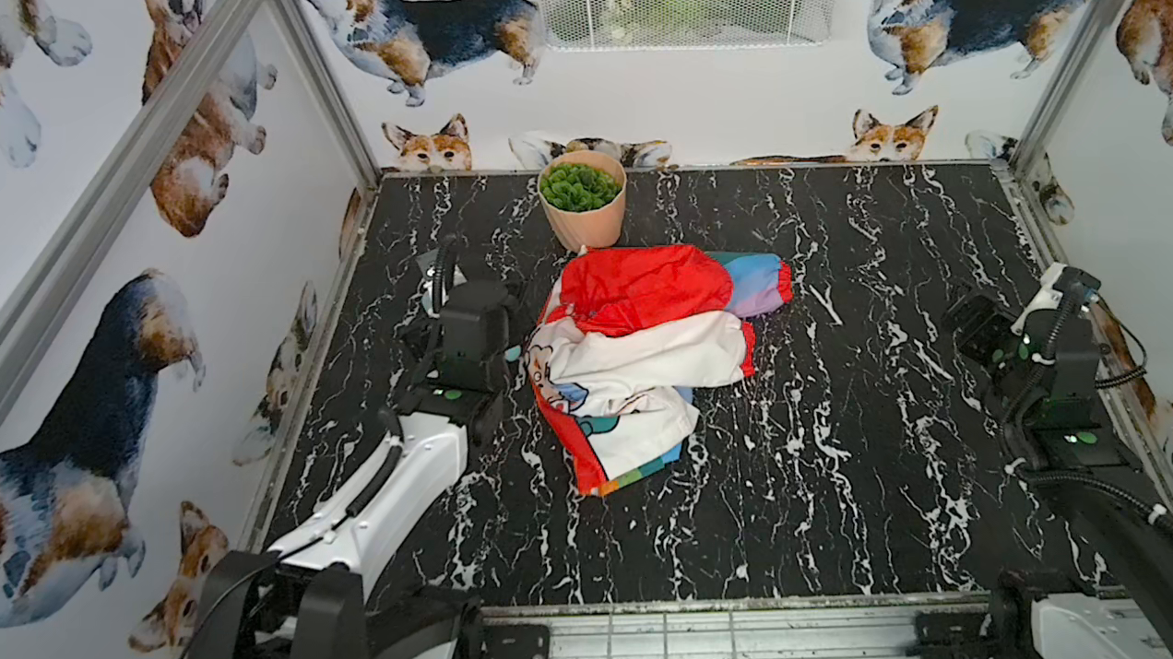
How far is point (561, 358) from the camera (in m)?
0.940
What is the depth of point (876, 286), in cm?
107.6
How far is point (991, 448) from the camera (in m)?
0.913
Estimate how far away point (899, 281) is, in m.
1.092
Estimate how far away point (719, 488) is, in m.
0.878
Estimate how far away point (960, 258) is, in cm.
111.1
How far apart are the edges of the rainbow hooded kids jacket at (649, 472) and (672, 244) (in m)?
0.335
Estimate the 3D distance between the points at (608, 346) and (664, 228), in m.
0.302
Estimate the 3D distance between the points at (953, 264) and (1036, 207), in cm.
26.8
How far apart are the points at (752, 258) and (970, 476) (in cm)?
42.3
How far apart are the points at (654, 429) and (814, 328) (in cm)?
30.8
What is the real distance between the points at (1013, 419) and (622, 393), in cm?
46.3
